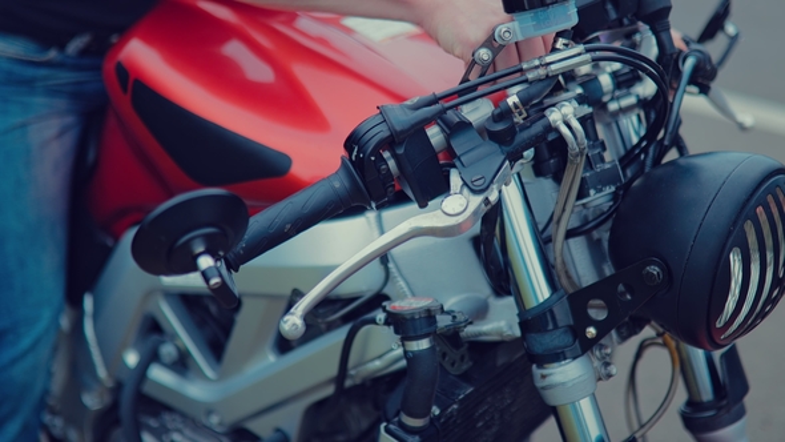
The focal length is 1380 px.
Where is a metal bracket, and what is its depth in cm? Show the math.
Pixel: (590, 312)
Opposite edges: (526, 348), (667, 269)
Size in the image = √((667 - 526)² + (348 - 269)²) = 162 px
Real size ≈ 11.0 cm
Distance from the camera = focal length × real size / size in the image = 1380 × 11.0 / 162 = 93.7 cm
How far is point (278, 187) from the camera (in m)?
1.06
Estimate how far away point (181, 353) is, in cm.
123.7
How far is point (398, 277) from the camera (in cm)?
104.3
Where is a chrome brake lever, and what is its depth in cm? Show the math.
Pixel: (419, 225)
Opposite edges: (278, 326), (510, 172)
Size in the image = √((510 - 278)² + (326 - 172)²) = 278 px
Real size ≈ 17.7 cm
Distance from the camera = focal length × real size / size in the image = 1380 × 17.7 / 278 = 87.9 cm
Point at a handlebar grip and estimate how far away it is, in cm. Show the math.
Pixel: (300, 213)
Opposite edges: (225, 258), (359, 179)
Size in the image = √((359 - 225)² + (258 - 179)²) = 156 px
Real size ≈ 10.2 cm
Distance from the camera = focal length × real size / size in the image = 1380 × 10.2 / 156 = 90.2 cm
